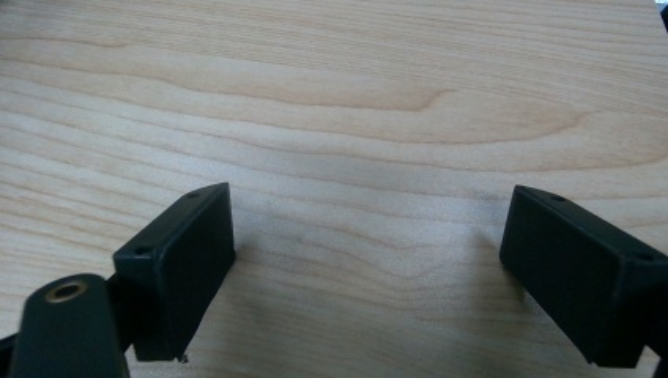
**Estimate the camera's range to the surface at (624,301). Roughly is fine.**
Roughly 7 cm

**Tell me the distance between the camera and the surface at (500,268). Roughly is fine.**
Roughly 13 cm

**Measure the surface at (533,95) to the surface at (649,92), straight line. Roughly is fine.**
Roughly 5 cm

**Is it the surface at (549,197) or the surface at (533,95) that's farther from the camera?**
The surface at (533,95)

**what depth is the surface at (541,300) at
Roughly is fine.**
Roughly 9 cm

